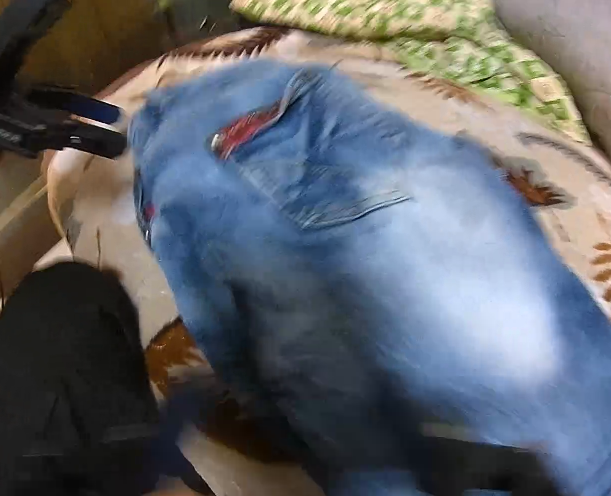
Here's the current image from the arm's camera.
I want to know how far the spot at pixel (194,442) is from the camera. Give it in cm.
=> 13.0 centimetres
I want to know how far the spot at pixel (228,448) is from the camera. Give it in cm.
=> 12.8 centimetres
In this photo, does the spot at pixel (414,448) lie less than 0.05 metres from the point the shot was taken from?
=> no
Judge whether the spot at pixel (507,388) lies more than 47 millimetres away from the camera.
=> yes
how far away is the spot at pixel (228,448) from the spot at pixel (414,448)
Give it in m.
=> 0.091 metres
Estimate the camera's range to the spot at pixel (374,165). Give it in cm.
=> 18.0 centimetres
